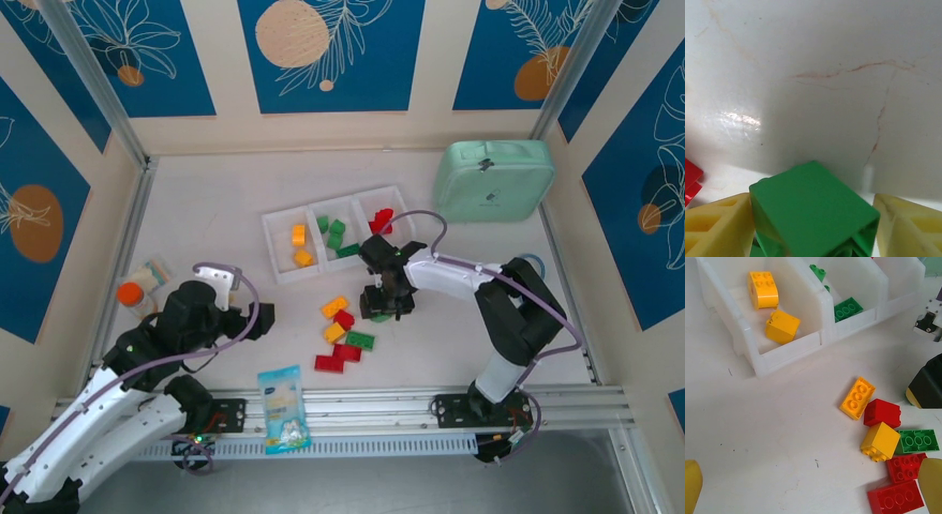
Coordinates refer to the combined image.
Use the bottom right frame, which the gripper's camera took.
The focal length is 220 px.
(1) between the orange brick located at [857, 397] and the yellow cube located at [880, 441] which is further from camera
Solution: the orange brick
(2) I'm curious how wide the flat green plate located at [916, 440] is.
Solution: 1.3 in
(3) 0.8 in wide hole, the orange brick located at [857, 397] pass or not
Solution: no
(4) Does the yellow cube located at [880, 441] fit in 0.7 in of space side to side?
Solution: no
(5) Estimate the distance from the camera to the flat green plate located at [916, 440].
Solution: 12.4 in
